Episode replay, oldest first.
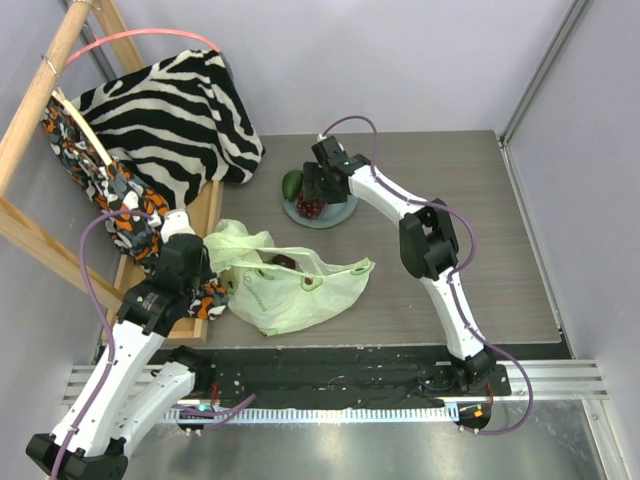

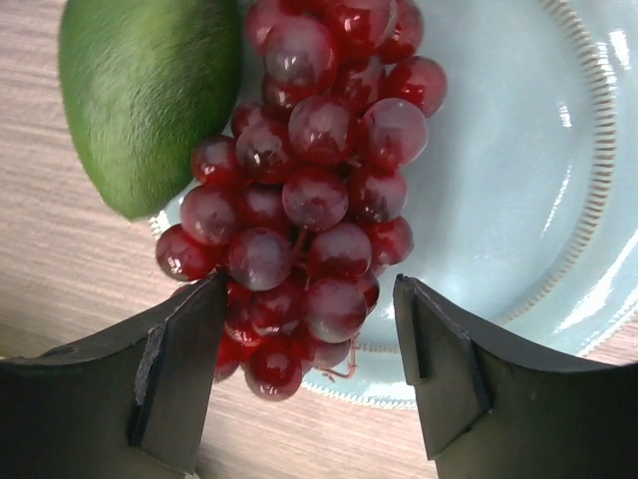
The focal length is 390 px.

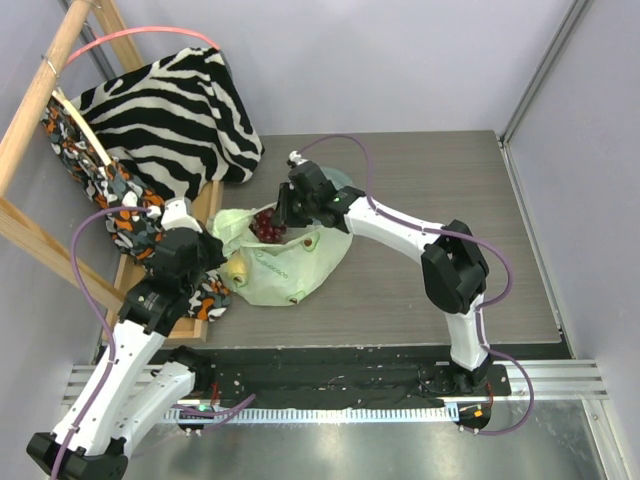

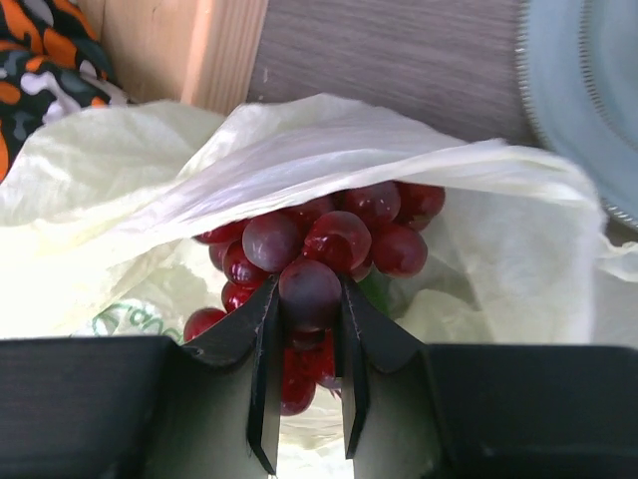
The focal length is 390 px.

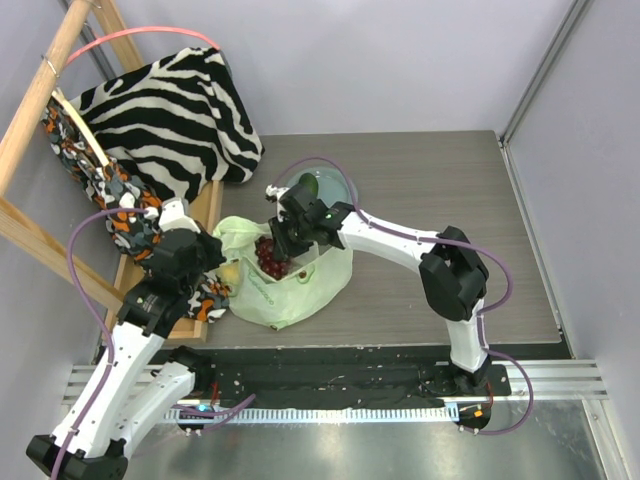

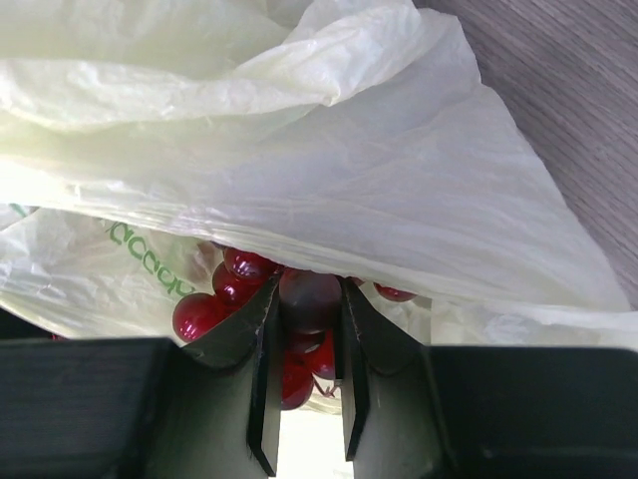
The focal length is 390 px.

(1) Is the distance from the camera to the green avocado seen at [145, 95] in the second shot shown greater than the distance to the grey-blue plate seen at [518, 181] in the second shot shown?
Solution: No
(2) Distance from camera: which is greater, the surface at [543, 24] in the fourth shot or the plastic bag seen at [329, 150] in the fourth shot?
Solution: It would be the surface at [543, 24] in the fourth shot.
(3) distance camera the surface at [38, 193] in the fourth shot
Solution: Close to 16.5 centimetres.
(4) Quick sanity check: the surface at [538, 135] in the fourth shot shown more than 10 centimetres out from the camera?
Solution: Yes
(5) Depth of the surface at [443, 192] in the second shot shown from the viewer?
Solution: The depth is 15.8 centimetres.
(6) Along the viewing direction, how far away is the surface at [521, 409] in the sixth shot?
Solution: Depth: 3.5 centimetres.
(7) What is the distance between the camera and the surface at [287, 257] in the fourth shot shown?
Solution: Maybe 12.9 centimetres.
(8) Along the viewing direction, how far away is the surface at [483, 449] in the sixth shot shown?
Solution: I'd say 3.4 centimetres.
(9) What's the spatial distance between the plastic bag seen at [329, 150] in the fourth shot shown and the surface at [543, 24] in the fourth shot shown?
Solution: 14.1 centimetres
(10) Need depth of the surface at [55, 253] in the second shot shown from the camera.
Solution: Maybe 24.3 centimetres.
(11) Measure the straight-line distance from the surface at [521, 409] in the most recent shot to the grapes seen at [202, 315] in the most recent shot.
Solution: It comes to 13.5 centimetres.
